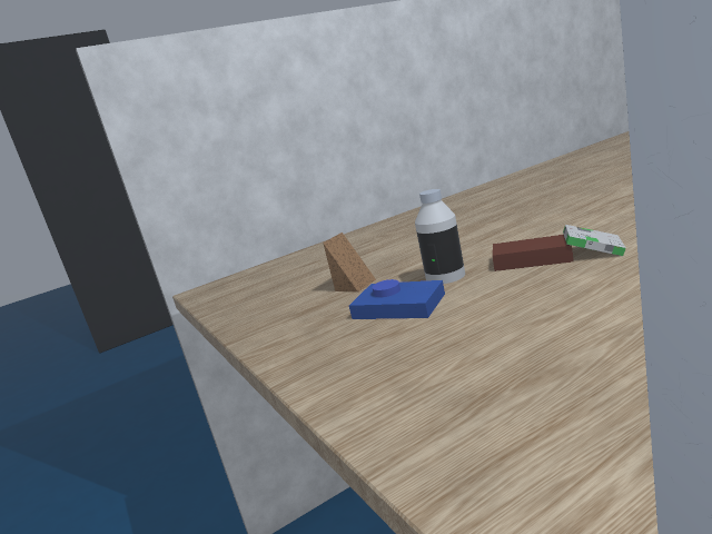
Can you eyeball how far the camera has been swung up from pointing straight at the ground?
roughly 73°
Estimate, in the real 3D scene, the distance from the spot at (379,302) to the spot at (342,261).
roughly 149 millimetres
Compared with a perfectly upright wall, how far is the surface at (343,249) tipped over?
roughly 30°
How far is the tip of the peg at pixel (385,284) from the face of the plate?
roughly 11 millimetres
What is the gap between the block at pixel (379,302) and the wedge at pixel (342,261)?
roughly 41 millimetres
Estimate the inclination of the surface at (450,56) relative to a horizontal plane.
roughly 90°
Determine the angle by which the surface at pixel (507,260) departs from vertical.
roughly 0°
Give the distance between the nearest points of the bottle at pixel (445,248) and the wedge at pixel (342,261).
roughly 88 millimetres
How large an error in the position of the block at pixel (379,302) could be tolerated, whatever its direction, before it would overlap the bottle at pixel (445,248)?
roughly 37 millimetres
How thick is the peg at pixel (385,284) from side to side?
roughly 38 millimetres
